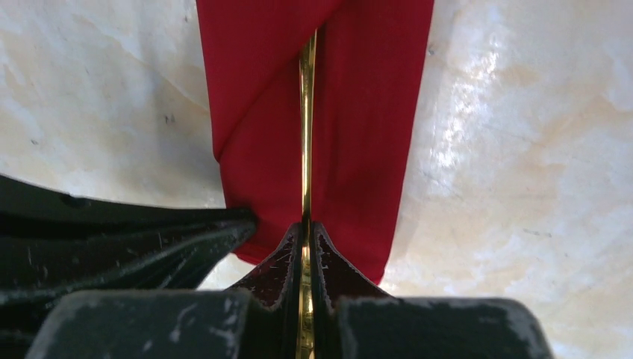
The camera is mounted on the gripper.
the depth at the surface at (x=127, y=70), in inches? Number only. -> 6.0
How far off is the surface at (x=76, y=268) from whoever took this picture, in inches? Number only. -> 3.9
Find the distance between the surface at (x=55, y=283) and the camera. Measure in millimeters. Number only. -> 92
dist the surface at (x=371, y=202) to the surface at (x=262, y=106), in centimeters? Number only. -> 6.6
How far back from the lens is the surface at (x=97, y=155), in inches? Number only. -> 7.3
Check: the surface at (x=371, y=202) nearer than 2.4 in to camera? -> No.
